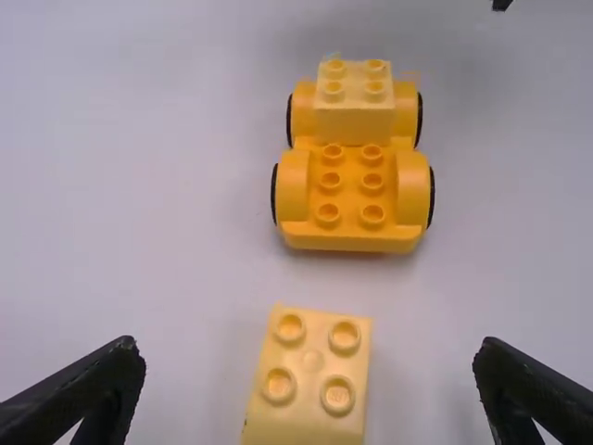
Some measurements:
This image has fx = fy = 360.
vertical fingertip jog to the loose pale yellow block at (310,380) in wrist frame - down: 12mm
